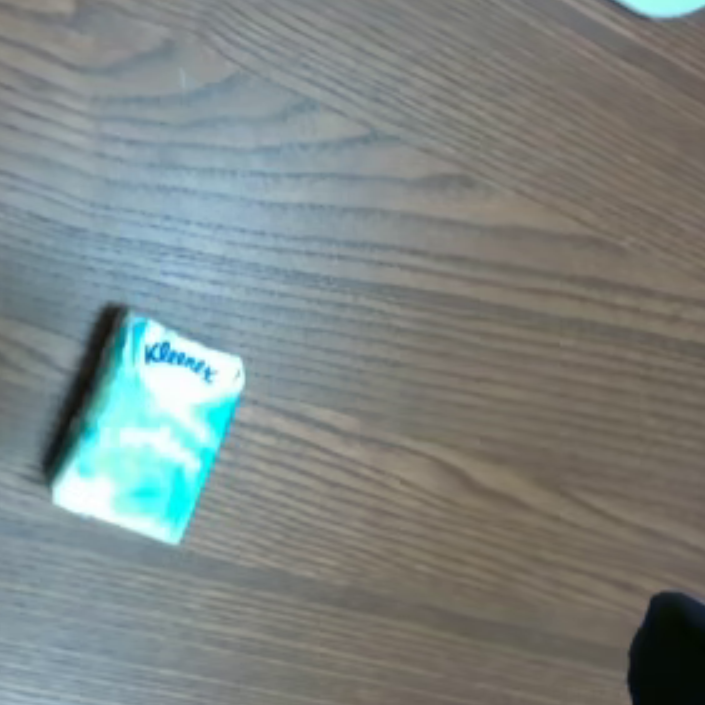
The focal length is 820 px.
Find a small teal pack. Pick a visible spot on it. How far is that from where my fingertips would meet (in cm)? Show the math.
Where the fingertips would meet: pixel (233, 624), depth ≈ 9.5 cm
Small teal pack: pixel (166, 391), depth ≈ 29.7 cm
Forward = object depth - fingertip depth = 29.7 - 9.5 = 20.2 cm
Right of the fingertips ≈ -2.7 cm
Down from the fingertips ≈ -1.4 cm
Distance = √(forward² + right² + down²) = √(20.2² + (-2.7)² + (-1.4)²) = 20.4 cm
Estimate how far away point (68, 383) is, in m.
0.315
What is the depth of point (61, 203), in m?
0.307
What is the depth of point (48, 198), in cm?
30.5
